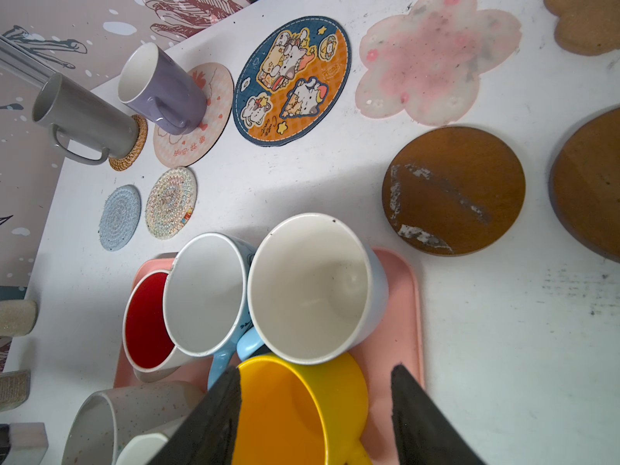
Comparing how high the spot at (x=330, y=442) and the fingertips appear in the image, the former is lower.
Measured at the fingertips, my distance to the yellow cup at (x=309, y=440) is 16.7 cm.
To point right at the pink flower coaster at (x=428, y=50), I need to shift 11.7 cm to the right and 12.2 cm up.
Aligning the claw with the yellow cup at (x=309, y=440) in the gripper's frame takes 0.5 cm to the left and 15.6 cm down.
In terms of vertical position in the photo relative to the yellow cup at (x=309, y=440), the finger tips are further up.
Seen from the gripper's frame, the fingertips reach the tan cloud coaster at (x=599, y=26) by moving 22.7 cm to the right, 13.1 cm up and 19.4 cm forward.
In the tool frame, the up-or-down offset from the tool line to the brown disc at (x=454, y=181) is 2.2 cm up.
